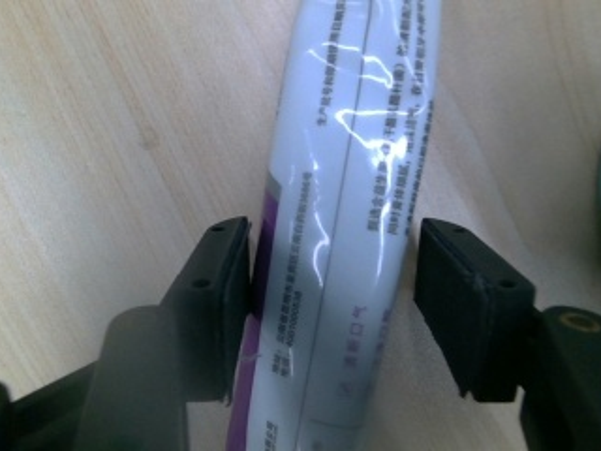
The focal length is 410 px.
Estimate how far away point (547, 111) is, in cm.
11.3
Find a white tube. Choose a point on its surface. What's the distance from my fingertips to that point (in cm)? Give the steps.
Where the fingertips would meet: at (330, 248), depth ≈ 11.2 cm
White tube: at (357, 89), depth ≈ 8.8 cm
Forward = object depth - fingertip depth = 8.8 - 11.2 = -2.4 cm
Right of the fingertips ≈ 0.4 cm
Down from the fingertips ≈ -3.6 cm
Distance = sqrt(forward^2 + right^2 + down^2) = sqrt((-2.4)^2 + 0.4^2 + (-3.6)^2) = 4.3 cm
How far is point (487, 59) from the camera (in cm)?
11.2
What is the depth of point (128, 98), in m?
0.12
